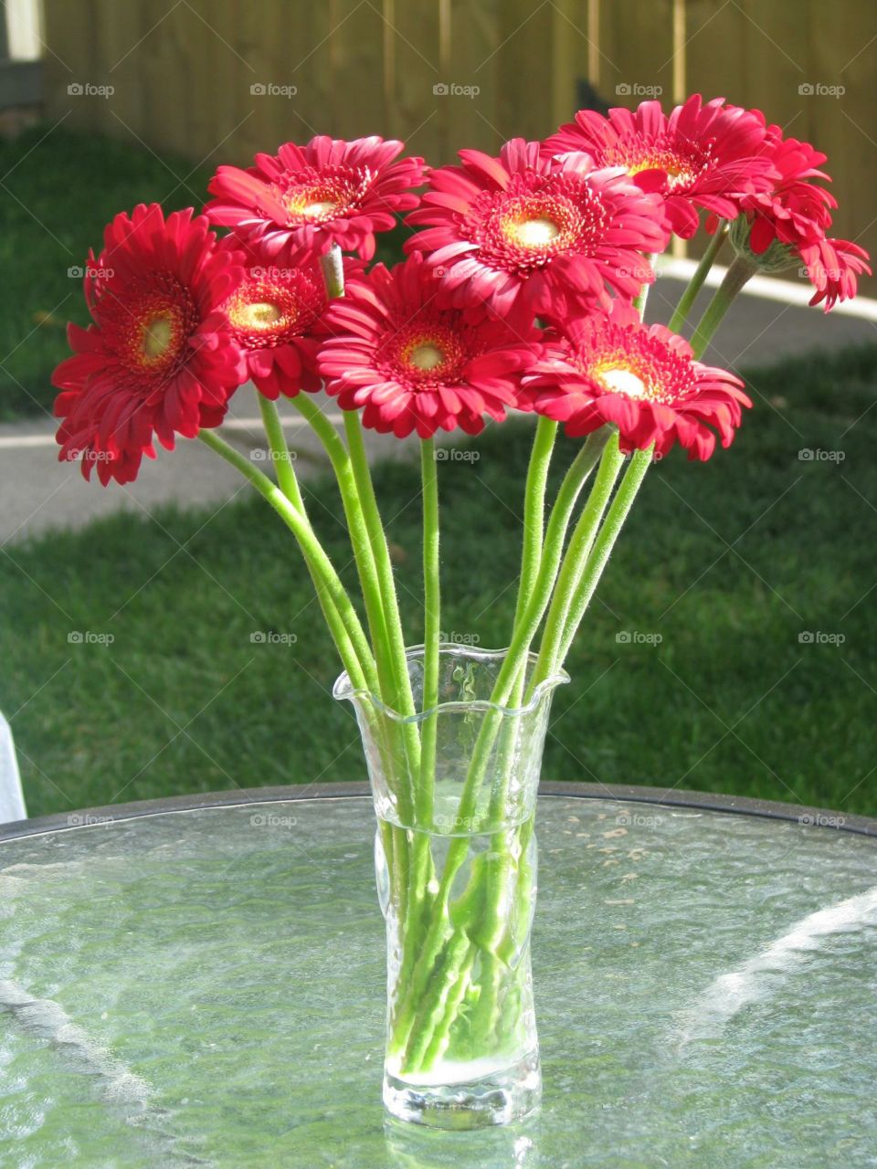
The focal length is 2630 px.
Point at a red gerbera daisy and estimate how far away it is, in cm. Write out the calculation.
Pixel: (149, 343)
Opposite edges: (104, 484), (191, 208)
Size in pixels = sqrt((191 - 104)**2 + (484 - 208)**2) = 289 px
Actual size ~ 11.2 cm
Distance = focal length * actual size / size in pixels = 2630 * 11.2 / 289 = 101.9 cm
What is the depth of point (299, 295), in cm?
104.2
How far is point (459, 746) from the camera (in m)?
1.082
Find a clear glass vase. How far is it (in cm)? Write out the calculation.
Pixel: (456, 886)
Opposite edges: (453, 644), (463, 1125)
Size in pixels = sqrt((463 - 453)**2 + (1125 - 644)**2) = 481 px
Actual size ~ 19.5 cm
Distance = focal length * actual size / size in pixels = 2630 * 19.5 / 481 = 106.6 cm
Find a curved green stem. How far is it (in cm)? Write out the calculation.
Pixel: (381, 563)
Opposite edges: (351, 410), (409, 714)
Size in pixels = sqrt((409 - 351)**2 + (714 - 410)**2) = 309 px
Actual size ~ 12.5 cm
Distance = focal length * actual size / size in pixels = 2630 * 12.5 / 309 = 106.4 cm
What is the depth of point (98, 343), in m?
1.041
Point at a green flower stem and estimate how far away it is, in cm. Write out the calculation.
Pixel: (480, 760)
Opposite edges: (405, 1064), (592, 437)
Size in pixels = sqrt((592 - 405)**2 + (1064 - 437)**2) = 654 px
Actual size ~ 26.2 cm
Distance = focal length * actual size / size in pixels = 2630 * 26.2 / 654 = 105.4 cm
